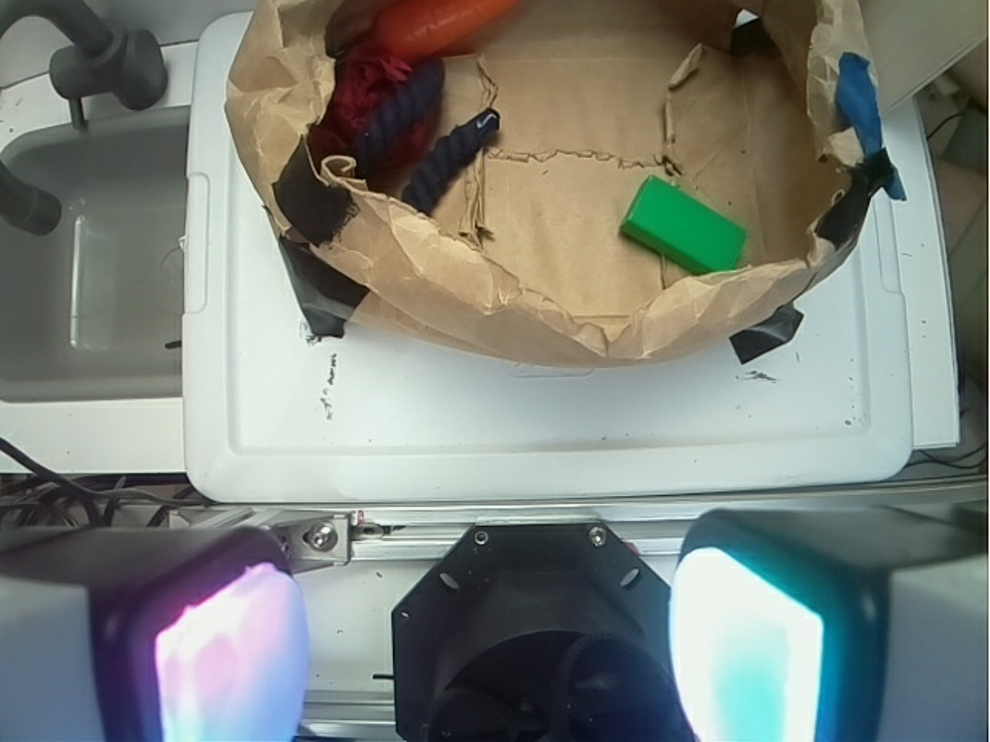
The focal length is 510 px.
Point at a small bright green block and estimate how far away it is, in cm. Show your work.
Position in the image: (675, 224)
Opposite edges: (632, 201), (738, 260)
Span in pixels = sqrt((738 - 632)**2 + (260 - 201)**2) = 121 px
True span ~ 6.3 cm
Depth = focal length * true span / span in pixels = 510 * 6.3 / 121 = 26.6 cm
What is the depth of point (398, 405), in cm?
27.6
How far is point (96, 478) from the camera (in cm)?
30.8
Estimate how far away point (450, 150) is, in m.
0.269
